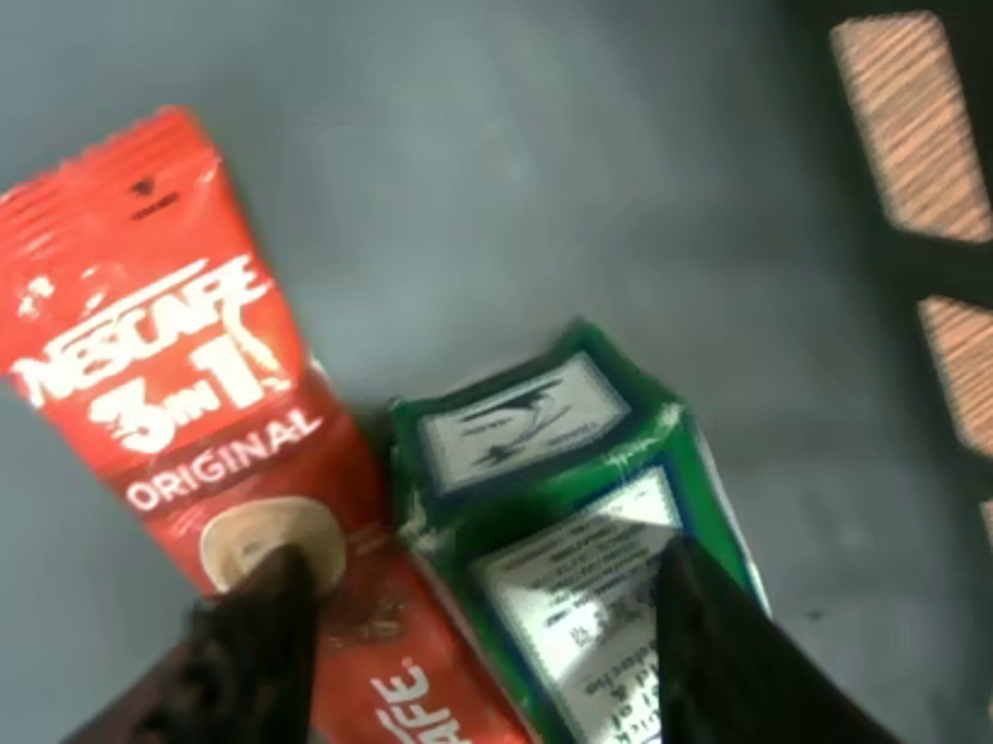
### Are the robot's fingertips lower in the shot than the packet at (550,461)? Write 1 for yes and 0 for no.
1

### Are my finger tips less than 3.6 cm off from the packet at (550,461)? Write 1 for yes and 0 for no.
1

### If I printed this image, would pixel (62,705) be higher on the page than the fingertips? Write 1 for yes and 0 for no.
0

